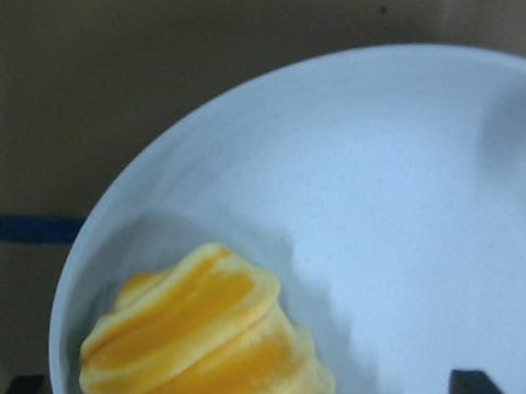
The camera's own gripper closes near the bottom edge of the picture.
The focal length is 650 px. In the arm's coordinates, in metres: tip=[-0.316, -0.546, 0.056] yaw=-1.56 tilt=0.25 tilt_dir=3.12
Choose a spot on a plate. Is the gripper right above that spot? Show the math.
Plate: at (437, 197)
Where the gripper would land: (237, 337)
Gap right in the picture ≈ 0.065 m
Gap up in the picture ≈ 0.024 m
Picture right, in the arm's axes = (cos(yaw), sin(yaw)) = (cos(-1.56), sin(-1.56)) = (0.011, -1.000)
Picture up, in the arm's axes = (-sin(yaw), cos(yaw)) = (1.000, 0.011)
Move = gap right × picture right + gap up × picture up = 0.065 × (0.011, -1.000) + 0.024 × (1.000, 0.011) = (0.025, -0.065) m
Target = tip + move = (-0.316, -0.546) + (0.025, -0.065) = (-0.291, -0.611) m
Length of the move = √(0.025² + (-0.065)²) = 0.070 m
Lined up (within 0.02 m)? 0.070 ≥ 0.02, so no
